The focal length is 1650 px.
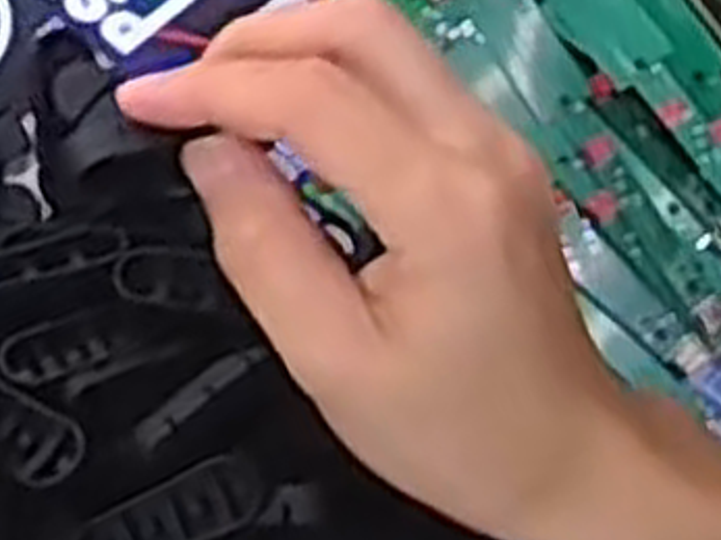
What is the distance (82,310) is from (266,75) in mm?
100

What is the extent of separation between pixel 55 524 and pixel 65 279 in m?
0.065

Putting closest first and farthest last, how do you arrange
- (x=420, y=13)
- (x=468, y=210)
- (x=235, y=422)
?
(x=468, y=210), (x=235, y=422), (x=420, y=13)

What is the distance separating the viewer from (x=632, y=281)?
1.502 ft

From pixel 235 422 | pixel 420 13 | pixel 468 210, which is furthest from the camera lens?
pixel 420 13

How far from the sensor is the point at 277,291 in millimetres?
365

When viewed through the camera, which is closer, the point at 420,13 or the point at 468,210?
the point at 468,210

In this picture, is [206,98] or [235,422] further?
[235,422]

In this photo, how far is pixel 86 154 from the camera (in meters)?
0.364

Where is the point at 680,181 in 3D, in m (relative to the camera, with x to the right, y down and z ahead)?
(0.091, -0.025, 0.468)

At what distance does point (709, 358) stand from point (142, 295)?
15.8cm

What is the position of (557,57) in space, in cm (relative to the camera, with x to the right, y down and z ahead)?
(5.6, -6.0, 46.5)

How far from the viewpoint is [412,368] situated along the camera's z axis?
0.359 m

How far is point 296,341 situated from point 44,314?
86mm

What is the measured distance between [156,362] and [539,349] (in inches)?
4.13

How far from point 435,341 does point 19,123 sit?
0.161m

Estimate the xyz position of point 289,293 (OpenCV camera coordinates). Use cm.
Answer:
(-1.5, 0.5, 36.5)

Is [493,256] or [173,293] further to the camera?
[173,293]

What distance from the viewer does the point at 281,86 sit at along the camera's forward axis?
13.99 inches

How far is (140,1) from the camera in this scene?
470mm

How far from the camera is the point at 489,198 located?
1.146 feet

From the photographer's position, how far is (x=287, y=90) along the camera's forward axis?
0.355 meters

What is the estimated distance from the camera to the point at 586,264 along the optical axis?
1.508 ft
